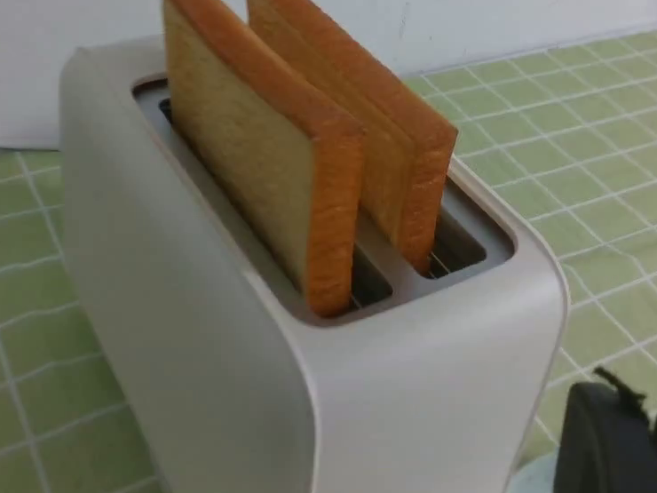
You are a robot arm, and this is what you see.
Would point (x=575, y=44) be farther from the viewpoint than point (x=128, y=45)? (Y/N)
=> Y
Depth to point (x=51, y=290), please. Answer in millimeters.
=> ~478 mm
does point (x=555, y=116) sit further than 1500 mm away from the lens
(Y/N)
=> N
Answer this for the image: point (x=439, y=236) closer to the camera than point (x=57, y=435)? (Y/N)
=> Y
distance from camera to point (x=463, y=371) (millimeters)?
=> ~278 mm
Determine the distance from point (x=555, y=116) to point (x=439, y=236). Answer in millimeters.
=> ~440 mm
